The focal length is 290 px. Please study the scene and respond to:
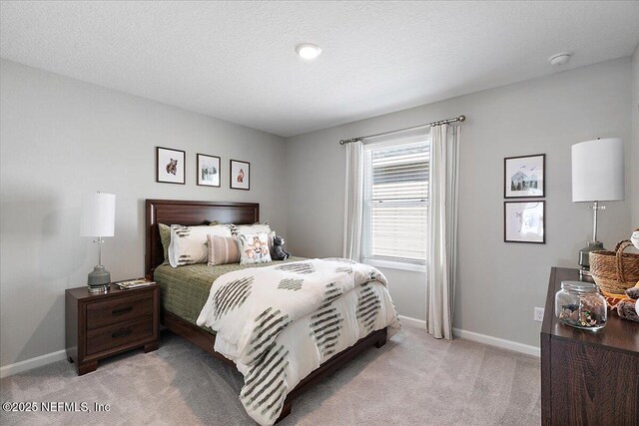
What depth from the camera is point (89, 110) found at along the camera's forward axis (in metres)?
2.71

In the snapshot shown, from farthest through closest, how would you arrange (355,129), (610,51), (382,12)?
(355,129) → (610,51) → (382,12)

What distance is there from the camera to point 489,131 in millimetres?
2826

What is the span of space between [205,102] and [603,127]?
363 cm

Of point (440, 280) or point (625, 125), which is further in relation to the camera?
point (440, 280)

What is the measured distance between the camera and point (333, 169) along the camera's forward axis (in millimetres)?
4047

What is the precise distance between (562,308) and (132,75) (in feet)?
10.9

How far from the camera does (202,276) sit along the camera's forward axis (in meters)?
2.51

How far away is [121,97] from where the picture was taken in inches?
115

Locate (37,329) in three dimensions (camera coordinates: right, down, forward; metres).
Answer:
(-2.34, 0.97, 2.44)

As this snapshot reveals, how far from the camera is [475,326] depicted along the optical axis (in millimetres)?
2906

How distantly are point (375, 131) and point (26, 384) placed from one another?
3.94m

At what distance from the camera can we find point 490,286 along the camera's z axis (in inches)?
111

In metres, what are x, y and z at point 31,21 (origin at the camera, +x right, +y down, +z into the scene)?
(-1.81, -1.21, 1.85)

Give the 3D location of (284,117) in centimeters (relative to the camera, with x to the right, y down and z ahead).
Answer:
(-45, -120, 369)

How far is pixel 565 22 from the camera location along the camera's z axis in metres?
1.83

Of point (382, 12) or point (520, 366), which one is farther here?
point (520, 366)

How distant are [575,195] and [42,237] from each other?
13.2 ft

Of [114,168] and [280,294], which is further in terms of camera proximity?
[114,168]

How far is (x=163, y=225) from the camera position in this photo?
10.2 ft

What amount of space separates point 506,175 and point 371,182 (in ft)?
4.87

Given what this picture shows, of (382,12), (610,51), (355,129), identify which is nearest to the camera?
(382,12)

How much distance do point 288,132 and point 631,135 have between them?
360cm
